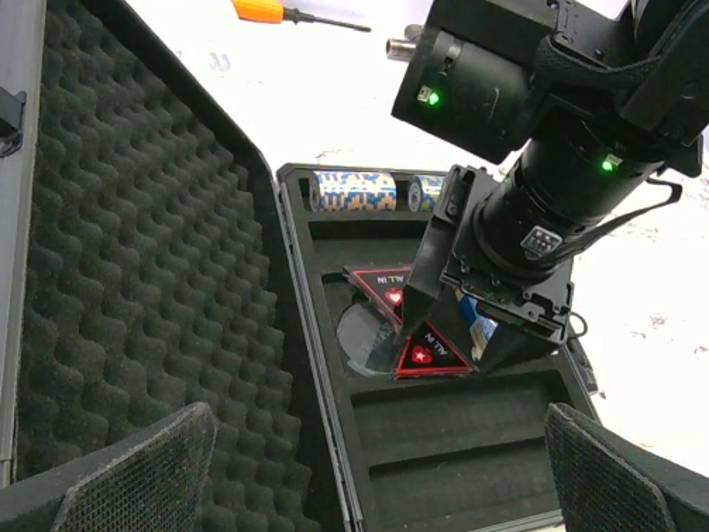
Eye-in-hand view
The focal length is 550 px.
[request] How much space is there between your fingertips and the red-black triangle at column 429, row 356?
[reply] 25.3 centimetres
